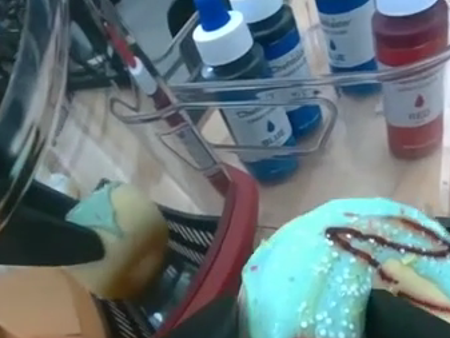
- the small red bottle lateral position vs fingertips (centimeters; use signs: + is left): -5.4
- gripper approach offset of the small red bottle (centimeters): 11.7
- Wrist-cam up/down from the gripper axis toward the small red bottle: up
